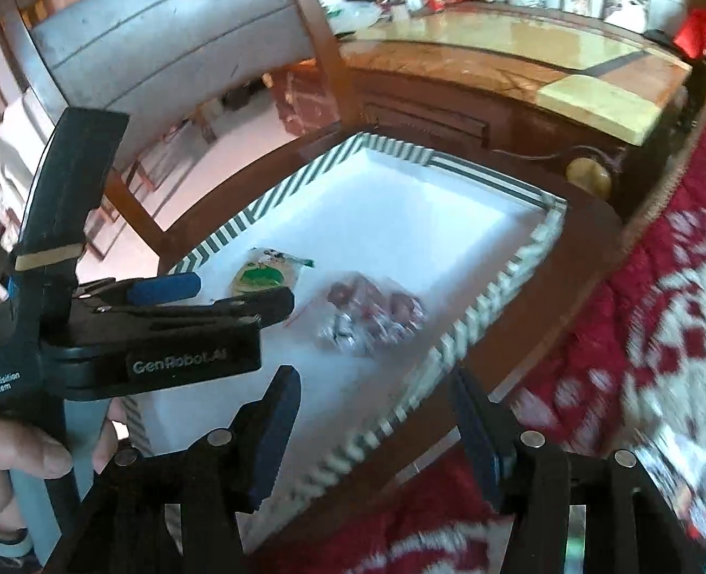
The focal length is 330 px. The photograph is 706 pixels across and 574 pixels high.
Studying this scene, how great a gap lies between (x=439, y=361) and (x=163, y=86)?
0.41m

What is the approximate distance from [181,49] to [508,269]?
424 mm

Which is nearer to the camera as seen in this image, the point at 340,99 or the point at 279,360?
the point at 279,360

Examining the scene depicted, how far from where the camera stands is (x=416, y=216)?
275 mm

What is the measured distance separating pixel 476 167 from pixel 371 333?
0.537 ft

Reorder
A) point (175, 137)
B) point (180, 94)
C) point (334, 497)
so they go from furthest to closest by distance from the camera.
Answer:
point (175, 137) → point (180, 94) → point (334, 497)

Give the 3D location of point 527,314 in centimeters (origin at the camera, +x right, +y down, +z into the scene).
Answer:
(11.4, 1.8, 19.7)

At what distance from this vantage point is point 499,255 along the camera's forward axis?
8.84 inches

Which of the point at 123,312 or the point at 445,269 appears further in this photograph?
the point at 445,269

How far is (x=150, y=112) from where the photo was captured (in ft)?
1.00

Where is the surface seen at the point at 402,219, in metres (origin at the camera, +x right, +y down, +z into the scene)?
(0.042, -0.057, 0.277)

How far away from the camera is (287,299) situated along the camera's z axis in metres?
0.18

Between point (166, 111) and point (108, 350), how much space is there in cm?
36.2

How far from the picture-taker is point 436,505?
0.16m

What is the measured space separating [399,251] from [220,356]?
0.576 ft

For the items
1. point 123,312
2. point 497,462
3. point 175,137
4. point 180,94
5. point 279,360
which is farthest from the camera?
point 175,137

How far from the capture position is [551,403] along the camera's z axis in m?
0.17

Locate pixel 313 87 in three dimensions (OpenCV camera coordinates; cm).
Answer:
(-14.6, -68.5, 99.9)

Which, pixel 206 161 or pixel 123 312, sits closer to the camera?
pixel 123 312

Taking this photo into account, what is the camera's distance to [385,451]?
0.17m

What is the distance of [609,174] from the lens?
1.196ft

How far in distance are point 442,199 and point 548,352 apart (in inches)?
6.31

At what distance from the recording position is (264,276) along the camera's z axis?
0.808 ft
